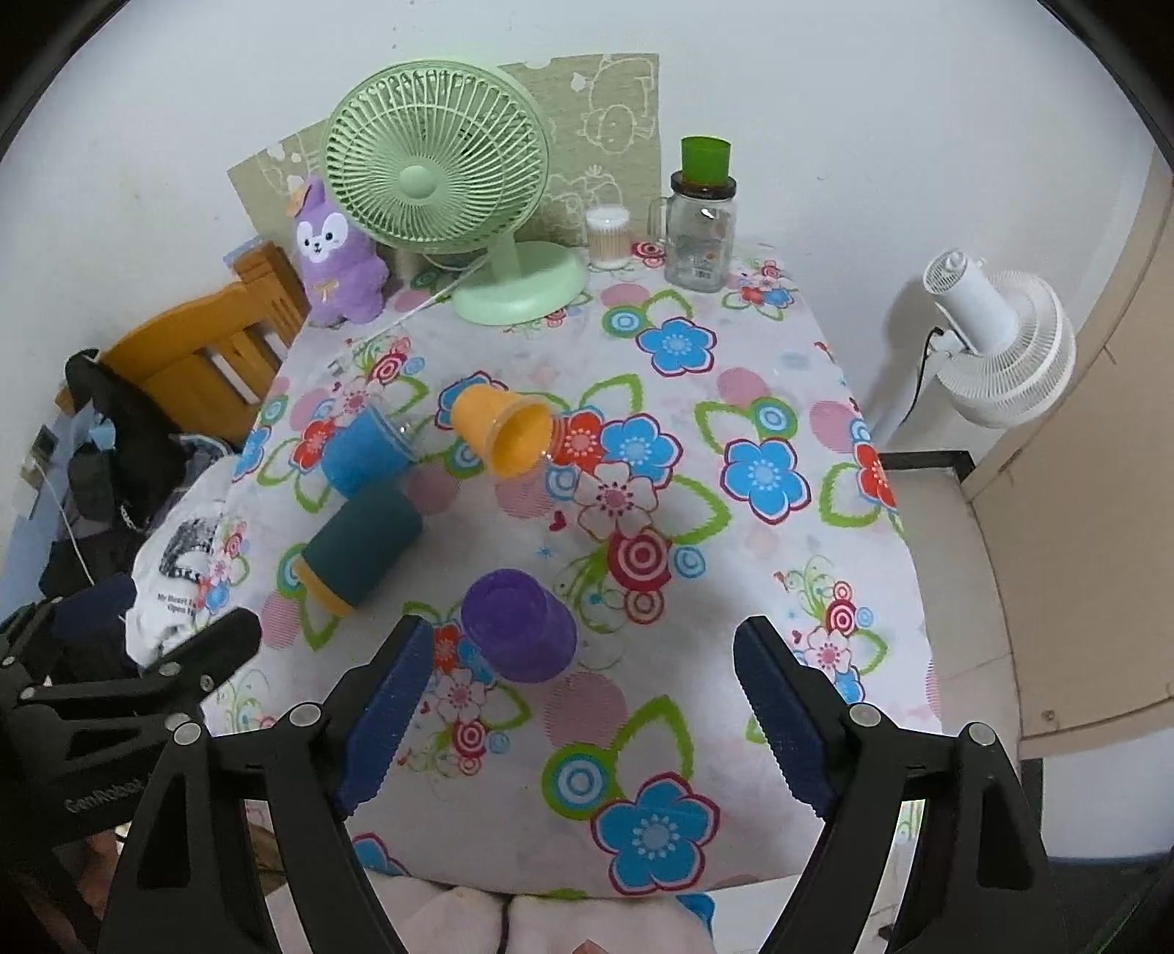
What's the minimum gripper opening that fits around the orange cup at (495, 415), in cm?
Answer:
6.5 centimeters
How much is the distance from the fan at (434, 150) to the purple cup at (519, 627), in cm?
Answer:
36.7 centimeters
